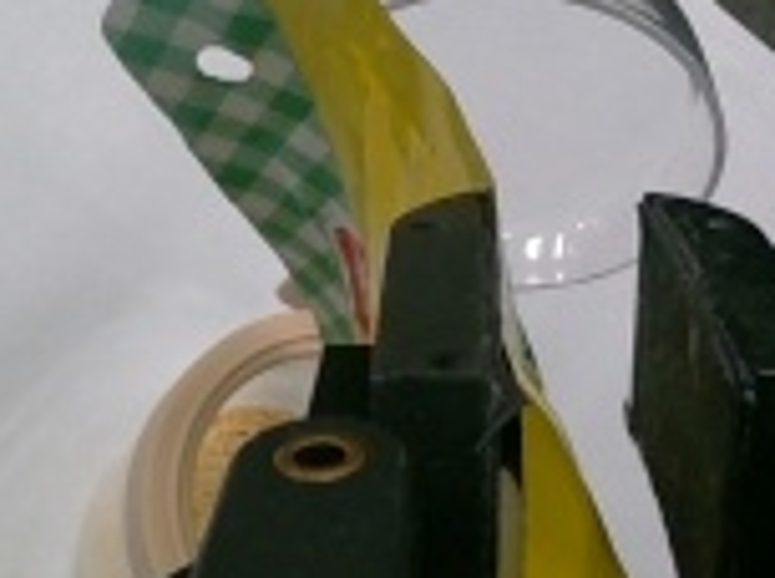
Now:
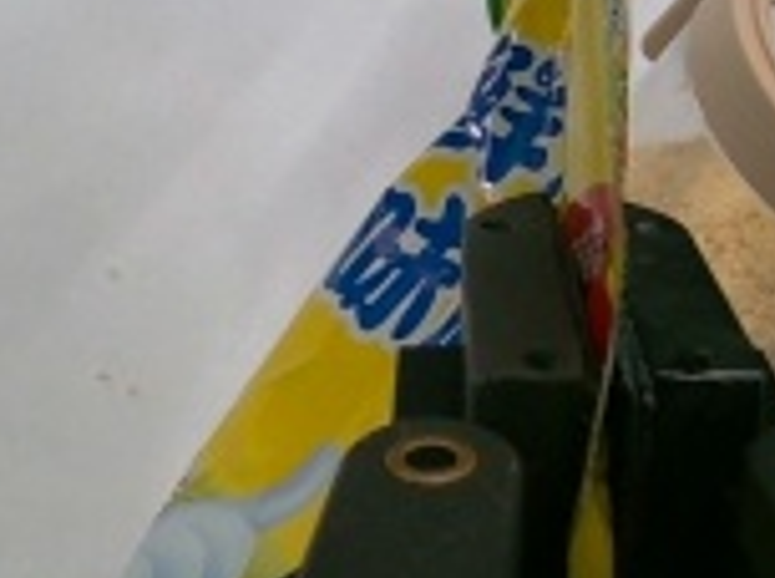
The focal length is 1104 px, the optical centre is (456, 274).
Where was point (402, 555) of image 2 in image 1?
on the gripper
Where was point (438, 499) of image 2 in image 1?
on the gripper
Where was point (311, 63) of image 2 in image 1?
out of view
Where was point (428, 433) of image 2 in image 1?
on the gripper
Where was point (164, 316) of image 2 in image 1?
out of view
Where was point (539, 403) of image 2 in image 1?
on the gripper
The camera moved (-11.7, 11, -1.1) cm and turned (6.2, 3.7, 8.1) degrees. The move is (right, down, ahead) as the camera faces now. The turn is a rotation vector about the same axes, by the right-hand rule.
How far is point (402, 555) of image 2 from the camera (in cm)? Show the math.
Match in image 1: it moves with the camera, so can't triangulate
Estimated depth ≈ 6.5 cm
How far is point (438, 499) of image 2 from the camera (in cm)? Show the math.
Match in image 1: it moves with the camera, so can't triangulate
Estimated depth ≈ 7.1 cm
